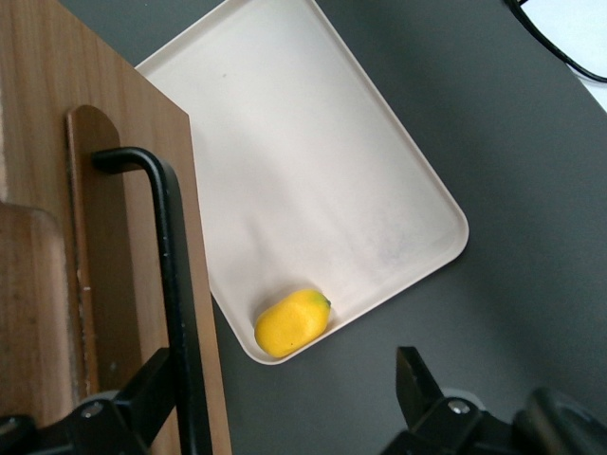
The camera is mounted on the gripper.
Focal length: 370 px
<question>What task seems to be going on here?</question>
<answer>The gripper may be moving a yellow fruit into or out of a tray.</answer>
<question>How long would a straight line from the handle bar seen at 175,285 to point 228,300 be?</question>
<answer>Around 279 mm</answer>
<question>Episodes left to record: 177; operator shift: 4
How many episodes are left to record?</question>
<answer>177 episodes</answer>
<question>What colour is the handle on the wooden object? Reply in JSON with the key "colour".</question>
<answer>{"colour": "black"}</answer>
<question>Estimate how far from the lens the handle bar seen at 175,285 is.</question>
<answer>Around 139 mm</answer>
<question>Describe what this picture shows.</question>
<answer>A yellow fruit sits in a pale tray on a dark grey surface, next to a wooden object with a black handle, with black gripper parts at the bottom edge.</answer>
